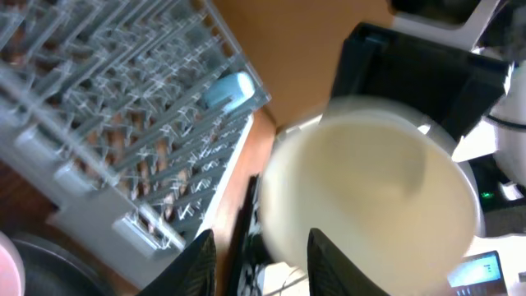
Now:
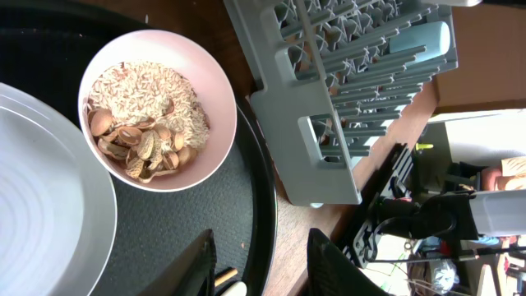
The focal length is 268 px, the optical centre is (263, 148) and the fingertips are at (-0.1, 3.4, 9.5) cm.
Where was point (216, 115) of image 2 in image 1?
out of view
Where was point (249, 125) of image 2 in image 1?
[54, 254]
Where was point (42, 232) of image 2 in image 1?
out of view
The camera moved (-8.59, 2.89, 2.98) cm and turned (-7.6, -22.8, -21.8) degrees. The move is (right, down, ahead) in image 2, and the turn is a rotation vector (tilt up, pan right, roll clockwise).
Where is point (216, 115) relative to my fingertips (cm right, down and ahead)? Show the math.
Same point in image 1: out of view, so can't triangulate
Depth ≈ 25.1 cm
Right of the camera = (x - centre x) · depth / focal length = (216 - 263) · 25.1 / 268 = -4.4 cm
Down from the camera = (y - centre y) · depth / focal length = (115 - 148) · 25.1 / 268 = -3.1 cm
Offset = (right, down, depth) - fingertips = (-4.4, -3.1, 25.1) - (-0.1, 3.4, 9.5) = (-4.3, -6.5, 15.6) cm
If I closed now, would that point be between the fingertips? no
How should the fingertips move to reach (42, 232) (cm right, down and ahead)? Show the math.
Same point in image 1: out of view, so can't triangulate
Depth ≈ 18.6 cm
Right of the camera ≈ -15.6 cm
Down from the camera ≈ 5.9 cm
Offset = (right, down, depth) - fingertips = (-15.6, 5.9, 18.6) - (-0.1, 3.4, 9.5) = (-15.5, 2.5, 9.1) cm
If I closed now, would that point be between the fingertips? no
